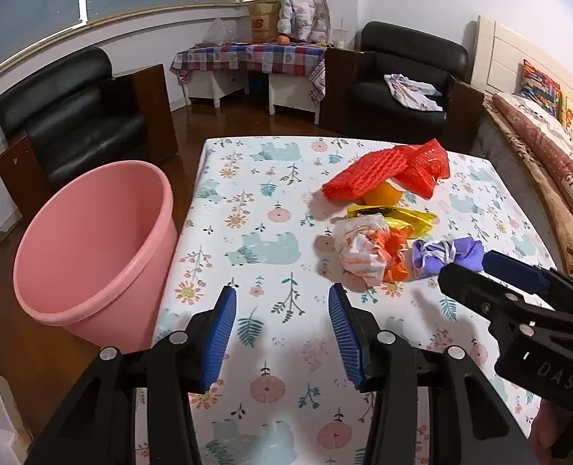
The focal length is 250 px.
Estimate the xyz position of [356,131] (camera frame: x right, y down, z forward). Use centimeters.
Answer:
(41.9, -59.6, 134.2)

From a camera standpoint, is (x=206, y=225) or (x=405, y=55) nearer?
(x=206, y=225)

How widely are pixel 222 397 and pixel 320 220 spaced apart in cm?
18.6

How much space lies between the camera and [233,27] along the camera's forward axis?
1.810m

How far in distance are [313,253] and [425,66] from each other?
1730 millimetres

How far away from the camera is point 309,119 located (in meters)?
1.573

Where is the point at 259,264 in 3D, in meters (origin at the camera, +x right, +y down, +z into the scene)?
(-0.024, 0.028, 0.213)

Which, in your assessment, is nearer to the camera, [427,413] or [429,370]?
[429,370]

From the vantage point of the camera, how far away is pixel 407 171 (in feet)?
0.927

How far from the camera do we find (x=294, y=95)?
4.751ft

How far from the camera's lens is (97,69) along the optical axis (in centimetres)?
88.3

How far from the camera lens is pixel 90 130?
2.722 feet

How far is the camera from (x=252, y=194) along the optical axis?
0.897 ft

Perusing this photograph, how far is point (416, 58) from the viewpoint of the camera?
1.185 meters

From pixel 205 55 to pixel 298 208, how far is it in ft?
6.024

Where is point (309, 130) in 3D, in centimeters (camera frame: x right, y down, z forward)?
(14.8, -63.6, 145.4)

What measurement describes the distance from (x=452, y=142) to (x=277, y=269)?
4.347 ft

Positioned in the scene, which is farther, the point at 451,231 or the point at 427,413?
the point at 451,231

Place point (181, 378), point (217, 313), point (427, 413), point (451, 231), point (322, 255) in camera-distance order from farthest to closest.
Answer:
point (451, 231) → point (322, 255) → point (427, 413) → point (217, 313) → point (181, 378)

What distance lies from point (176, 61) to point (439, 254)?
219.0cm

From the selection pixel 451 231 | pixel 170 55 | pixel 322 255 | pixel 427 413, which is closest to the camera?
pixel 427 413

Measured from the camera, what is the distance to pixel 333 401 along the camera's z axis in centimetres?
13.5

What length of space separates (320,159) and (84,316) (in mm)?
321
